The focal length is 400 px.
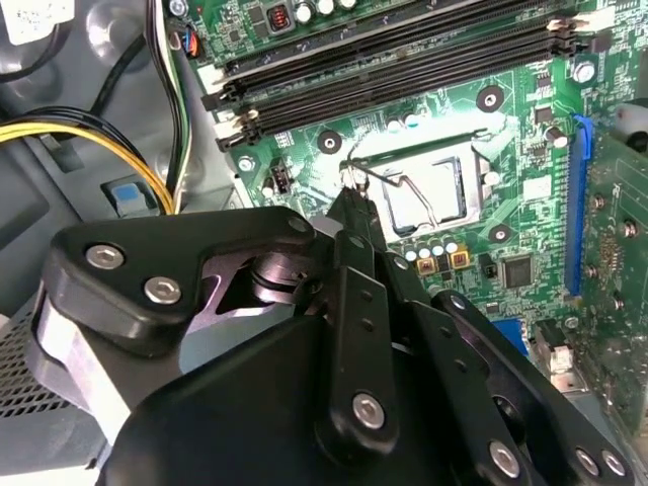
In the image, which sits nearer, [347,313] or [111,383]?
[111,383]

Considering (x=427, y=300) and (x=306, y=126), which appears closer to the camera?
(x=427, y=300)

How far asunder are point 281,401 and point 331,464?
1.2 centimetres

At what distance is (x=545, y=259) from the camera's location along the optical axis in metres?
0.23

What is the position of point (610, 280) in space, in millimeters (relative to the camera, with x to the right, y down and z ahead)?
(132, 18, 182)

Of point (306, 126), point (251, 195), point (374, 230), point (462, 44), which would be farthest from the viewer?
point (251, 195)

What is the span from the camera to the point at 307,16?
15.3 centimetres

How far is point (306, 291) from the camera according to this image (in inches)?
4.44

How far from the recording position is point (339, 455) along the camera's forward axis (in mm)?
60

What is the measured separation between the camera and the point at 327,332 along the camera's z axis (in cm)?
8.3

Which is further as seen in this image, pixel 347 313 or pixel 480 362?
pixel 480 362

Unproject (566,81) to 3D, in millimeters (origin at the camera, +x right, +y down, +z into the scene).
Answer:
(105, -69, 172)

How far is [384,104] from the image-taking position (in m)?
0.18

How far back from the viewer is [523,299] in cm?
24.2

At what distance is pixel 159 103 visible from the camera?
196 millimetres

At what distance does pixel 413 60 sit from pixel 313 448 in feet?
0.51

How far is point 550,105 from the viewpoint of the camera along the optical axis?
178mm

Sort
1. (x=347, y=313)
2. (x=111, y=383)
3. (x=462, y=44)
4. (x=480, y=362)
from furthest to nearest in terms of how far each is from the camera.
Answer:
(x=462, y=44) > (x=480, y=362) > (x=347, y=313) > (x=111, y=383)

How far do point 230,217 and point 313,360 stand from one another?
4.4cm

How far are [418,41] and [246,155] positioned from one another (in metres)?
0.09

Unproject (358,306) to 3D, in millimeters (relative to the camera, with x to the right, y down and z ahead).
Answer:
(8, 14, 88)

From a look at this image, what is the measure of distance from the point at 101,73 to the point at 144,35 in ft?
0.11

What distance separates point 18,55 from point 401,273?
0.20 metres
